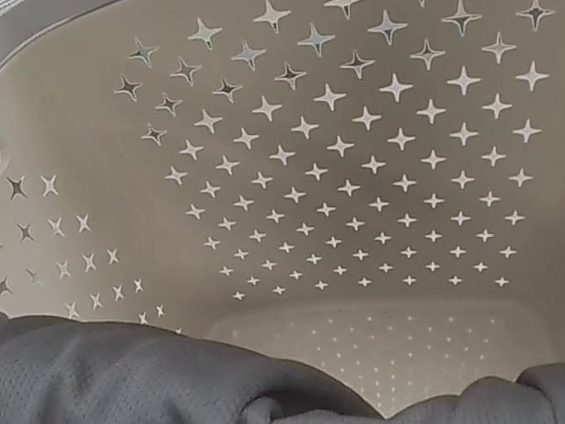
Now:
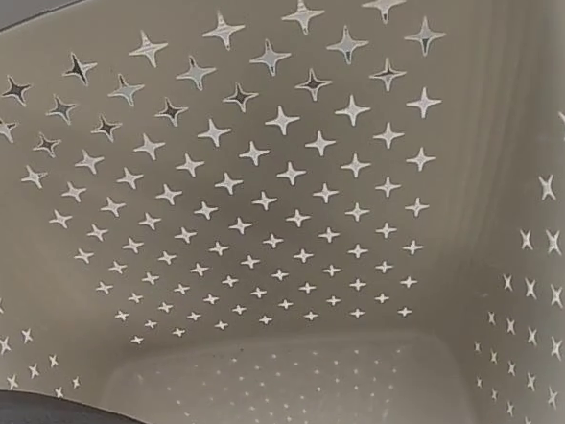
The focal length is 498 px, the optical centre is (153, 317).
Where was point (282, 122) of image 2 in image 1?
[396, 89]
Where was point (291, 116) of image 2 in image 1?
[404, 84]
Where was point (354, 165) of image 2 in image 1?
[462, 134]
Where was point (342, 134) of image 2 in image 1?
[453, 103]
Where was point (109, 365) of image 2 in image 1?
[210, 319]
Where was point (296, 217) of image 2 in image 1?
[403, 182]
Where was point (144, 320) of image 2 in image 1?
[247, 277]
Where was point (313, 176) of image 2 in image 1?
[422, 143]
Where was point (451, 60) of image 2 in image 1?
[559, 37]
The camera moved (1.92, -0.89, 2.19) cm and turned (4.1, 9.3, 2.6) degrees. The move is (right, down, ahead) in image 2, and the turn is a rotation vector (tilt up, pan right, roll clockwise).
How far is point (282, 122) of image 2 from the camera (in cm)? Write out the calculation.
Match in image 1: (396, 89)
Lens distortion: too large to triangulate
Depth by eye ≈ 27.0 cm
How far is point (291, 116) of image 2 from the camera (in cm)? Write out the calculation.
Match in image 1: (404, 84)
Lens distortion: too large to triangulate
Depth by eye ≈ 26.6 cm
